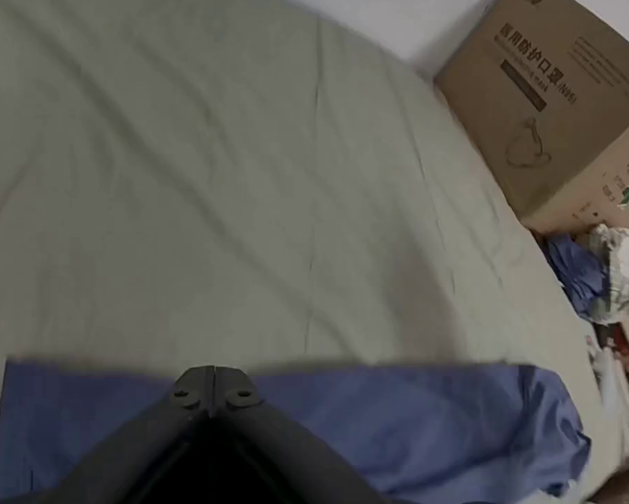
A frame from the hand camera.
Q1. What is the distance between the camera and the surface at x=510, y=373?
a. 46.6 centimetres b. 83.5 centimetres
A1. a

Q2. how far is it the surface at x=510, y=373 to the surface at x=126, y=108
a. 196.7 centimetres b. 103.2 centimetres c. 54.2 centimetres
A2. c

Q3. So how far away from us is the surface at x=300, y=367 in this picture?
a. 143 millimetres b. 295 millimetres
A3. b

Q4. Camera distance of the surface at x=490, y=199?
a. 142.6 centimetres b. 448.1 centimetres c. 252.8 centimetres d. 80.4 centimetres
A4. d

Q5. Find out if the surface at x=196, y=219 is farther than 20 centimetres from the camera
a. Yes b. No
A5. a

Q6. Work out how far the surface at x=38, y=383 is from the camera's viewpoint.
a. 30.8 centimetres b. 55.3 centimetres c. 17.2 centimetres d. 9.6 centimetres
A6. c

